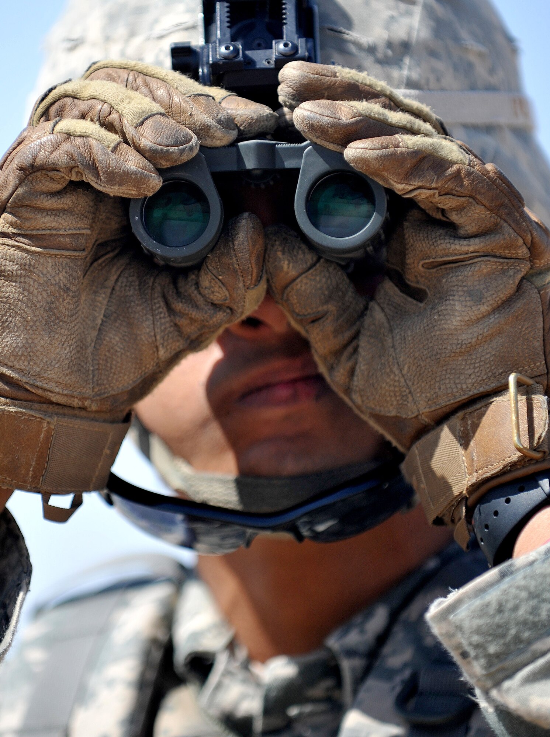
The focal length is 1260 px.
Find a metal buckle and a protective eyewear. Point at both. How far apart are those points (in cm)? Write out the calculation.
Metal buckle: pixel (516, 415), depth: about 56.0 cm
Protective eyewear: pixel (245, 525), depth: about 64.3 cm
Gap across the image: about 13.6 cm
Depth gap = 64.3 - 56.0 = 8.3 cm
Total distance = sqrt(gap across the image^2 + depth gap^2) = sqrt(13.6^2 + 8.3^2) = 15.9 cm
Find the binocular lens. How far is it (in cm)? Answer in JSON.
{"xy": [341, 205], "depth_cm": 57.0}
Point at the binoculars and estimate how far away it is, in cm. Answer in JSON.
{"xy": [318, 202], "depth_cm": 57.1}
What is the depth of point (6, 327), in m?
0.574
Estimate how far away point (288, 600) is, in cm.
74.5
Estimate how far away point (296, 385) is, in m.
0.698
